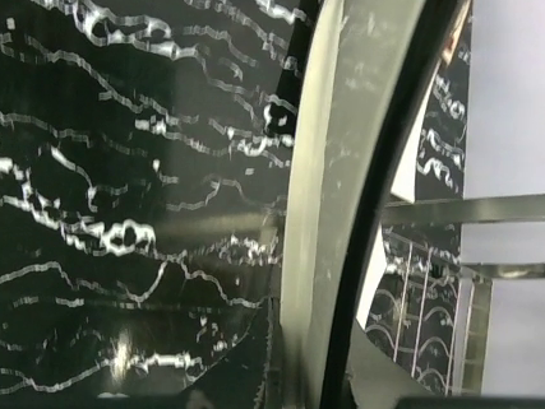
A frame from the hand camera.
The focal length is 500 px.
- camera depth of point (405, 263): 63.8 centimetres
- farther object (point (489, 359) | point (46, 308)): point (489, 359)
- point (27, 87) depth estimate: 35.5 centimetres
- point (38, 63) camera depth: 36.1 centimetres
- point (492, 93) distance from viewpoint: 75.0 centimetres
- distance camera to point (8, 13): 35.1 centimetres
